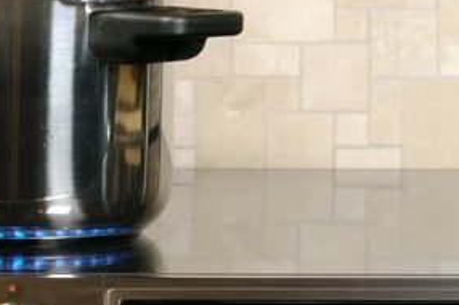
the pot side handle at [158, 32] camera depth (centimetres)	145.9
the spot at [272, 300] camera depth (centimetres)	142.1
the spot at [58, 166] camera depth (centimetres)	149.0
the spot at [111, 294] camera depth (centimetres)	141.5
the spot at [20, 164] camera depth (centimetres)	148.0
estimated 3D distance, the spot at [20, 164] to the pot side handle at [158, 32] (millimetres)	123
